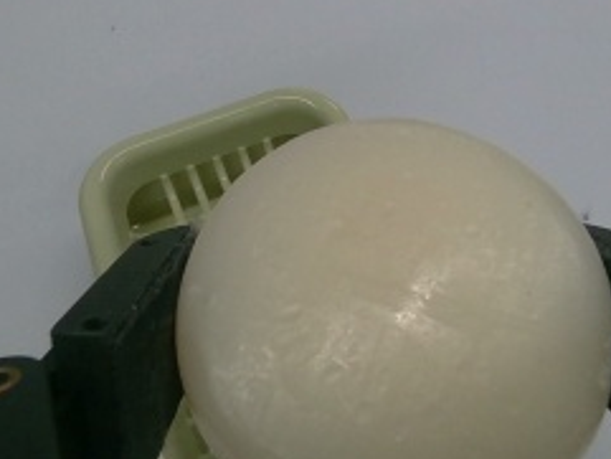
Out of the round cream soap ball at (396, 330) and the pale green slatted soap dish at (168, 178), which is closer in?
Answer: The round cream soap ball
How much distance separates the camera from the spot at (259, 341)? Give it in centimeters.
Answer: Approximately 7.2 centimeters
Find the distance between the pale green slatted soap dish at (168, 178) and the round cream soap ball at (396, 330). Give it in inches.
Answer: Approximately 4.9 inches
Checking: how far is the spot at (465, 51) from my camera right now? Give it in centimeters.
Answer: Approximately 22.3 centimeters
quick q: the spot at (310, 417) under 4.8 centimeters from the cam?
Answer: No
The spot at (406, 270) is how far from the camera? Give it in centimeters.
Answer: Approximately 7.1 centimeters
